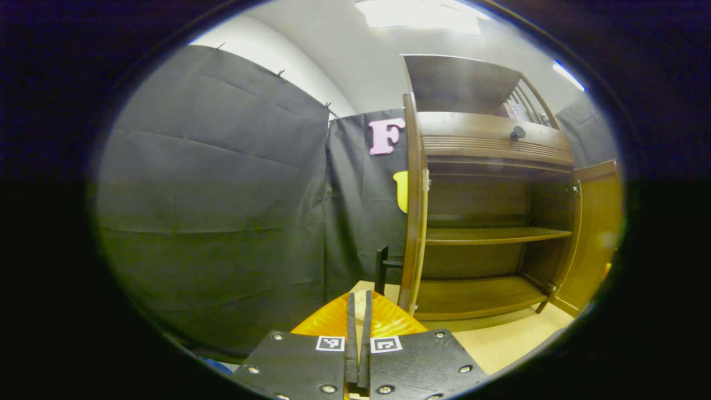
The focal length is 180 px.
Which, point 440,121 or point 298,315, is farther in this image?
point 298,315

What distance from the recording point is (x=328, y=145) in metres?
1.224

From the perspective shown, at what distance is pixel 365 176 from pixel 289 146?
523 millimetres

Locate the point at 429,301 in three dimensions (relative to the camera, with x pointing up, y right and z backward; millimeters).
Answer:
(-396, 270, -503)

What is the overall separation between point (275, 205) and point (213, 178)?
14.55 inches

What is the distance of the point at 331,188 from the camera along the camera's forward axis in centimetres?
119.4

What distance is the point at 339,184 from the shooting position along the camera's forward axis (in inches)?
46.48

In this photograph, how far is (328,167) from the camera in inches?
47.67

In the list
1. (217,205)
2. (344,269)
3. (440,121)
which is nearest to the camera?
(440,121)

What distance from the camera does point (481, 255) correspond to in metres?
0.611

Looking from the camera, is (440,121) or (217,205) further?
(217,205)

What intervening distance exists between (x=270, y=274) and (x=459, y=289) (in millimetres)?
905

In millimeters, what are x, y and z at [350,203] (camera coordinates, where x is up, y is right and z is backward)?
(4, -16, -1152)

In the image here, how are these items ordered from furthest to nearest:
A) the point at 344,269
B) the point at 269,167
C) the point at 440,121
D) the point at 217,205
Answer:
the point at 344,269 → the point at 269,167 → the point at 217,205 → the point at 440,121

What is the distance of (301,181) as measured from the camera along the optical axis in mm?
1031

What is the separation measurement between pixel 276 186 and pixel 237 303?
72.1 cm

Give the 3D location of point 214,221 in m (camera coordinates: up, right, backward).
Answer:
(-0.088, -0.583, -0.580)

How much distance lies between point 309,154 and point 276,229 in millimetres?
572

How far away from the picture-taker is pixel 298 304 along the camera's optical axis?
0.924m

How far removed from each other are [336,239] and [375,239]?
10.53 inches

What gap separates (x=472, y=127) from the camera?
33.0cm

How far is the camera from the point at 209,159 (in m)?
0.546

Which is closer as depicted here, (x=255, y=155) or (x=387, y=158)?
(x=255, y=155)
